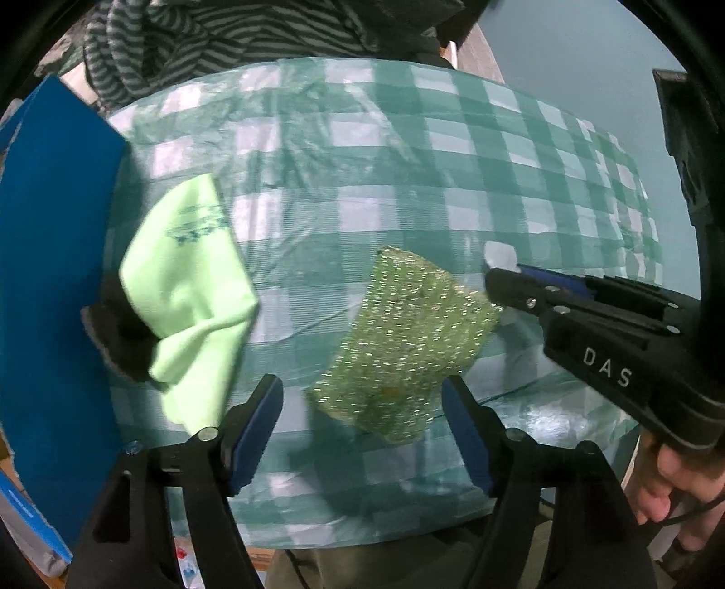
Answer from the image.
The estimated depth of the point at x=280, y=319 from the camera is 15 centimeters.
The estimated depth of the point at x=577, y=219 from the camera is 18 centimeters.
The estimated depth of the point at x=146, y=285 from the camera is 12 centimeters.
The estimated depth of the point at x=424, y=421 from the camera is 16 centimeters.
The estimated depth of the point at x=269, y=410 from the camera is 10 centimeters.
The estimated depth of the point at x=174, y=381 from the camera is 14 centimeters.
